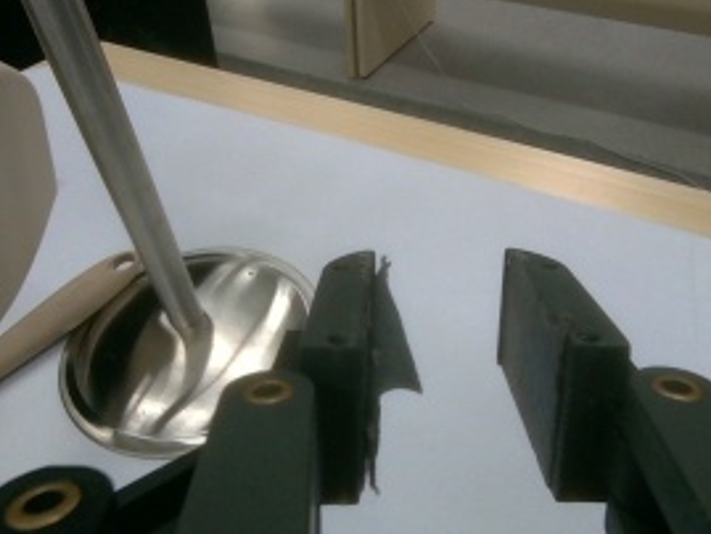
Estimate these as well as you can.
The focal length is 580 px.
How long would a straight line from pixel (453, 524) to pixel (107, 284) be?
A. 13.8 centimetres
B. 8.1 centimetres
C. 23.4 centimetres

C

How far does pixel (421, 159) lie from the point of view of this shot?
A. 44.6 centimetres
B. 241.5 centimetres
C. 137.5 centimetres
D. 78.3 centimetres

A

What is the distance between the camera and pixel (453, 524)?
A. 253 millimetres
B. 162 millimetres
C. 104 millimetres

A

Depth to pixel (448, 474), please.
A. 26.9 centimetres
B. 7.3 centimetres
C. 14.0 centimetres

A

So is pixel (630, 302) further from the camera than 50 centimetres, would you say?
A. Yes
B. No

B

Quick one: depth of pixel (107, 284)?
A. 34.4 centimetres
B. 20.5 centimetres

A

